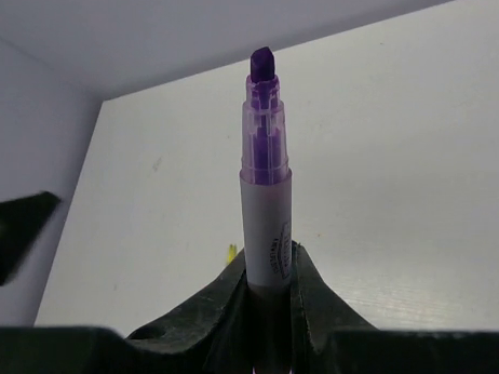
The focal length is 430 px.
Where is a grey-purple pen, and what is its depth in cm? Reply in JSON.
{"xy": [265, 174], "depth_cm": 8.9}
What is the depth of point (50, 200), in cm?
30.7
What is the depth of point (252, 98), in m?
0.08
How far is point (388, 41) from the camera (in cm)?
55.2
